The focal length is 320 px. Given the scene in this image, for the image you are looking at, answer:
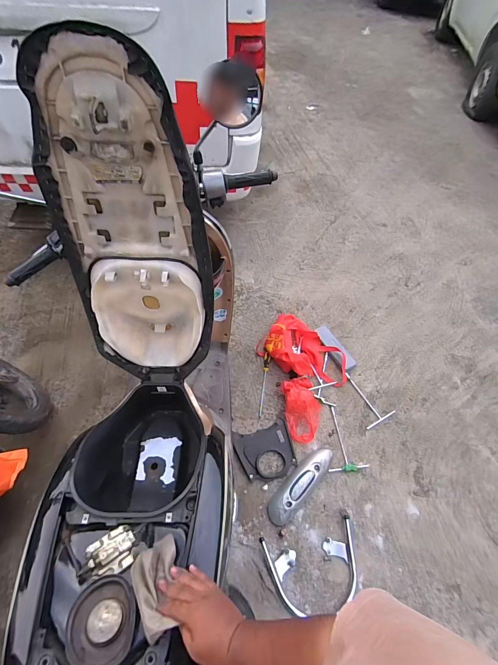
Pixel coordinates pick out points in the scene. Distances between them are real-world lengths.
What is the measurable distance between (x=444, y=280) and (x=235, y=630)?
205.5cm

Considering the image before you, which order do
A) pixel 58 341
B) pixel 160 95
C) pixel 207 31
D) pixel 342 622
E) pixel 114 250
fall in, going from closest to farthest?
pixel 342 622, pixel 160 95, pixel 114 250, pixel 207 31, pixel 58 341

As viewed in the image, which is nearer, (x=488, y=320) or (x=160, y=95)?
(x=160, y=95)

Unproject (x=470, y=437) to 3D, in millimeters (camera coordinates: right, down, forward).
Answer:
(1023, 484, 1477)

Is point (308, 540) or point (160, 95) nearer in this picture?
point (160, 95)

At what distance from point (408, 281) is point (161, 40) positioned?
67.64 inches

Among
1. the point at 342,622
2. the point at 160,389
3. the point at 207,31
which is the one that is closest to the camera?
the point at 342,622

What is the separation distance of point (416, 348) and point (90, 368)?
1.705m

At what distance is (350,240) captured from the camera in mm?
2209

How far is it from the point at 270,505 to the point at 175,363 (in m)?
0.764

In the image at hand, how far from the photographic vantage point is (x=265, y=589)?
1.142 m

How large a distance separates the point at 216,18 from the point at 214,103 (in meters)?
0.525

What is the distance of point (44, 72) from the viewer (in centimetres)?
47.1

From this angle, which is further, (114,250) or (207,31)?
(207,31)

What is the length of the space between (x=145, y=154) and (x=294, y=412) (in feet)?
3.933

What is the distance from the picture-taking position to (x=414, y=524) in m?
1.287

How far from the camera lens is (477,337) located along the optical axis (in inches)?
69.66

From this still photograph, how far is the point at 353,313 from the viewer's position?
6.069ft

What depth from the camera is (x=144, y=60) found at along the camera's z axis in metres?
0.459

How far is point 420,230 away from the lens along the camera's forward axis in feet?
7.255

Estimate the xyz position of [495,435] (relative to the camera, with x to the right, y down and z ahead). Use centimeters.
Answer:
(114.7, 47.7, 148.7)

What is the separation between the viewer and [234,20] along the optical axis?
117.1cm

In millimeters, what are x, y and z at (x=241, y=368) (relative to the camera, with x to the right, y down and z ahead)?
(-39, 186, 1653)
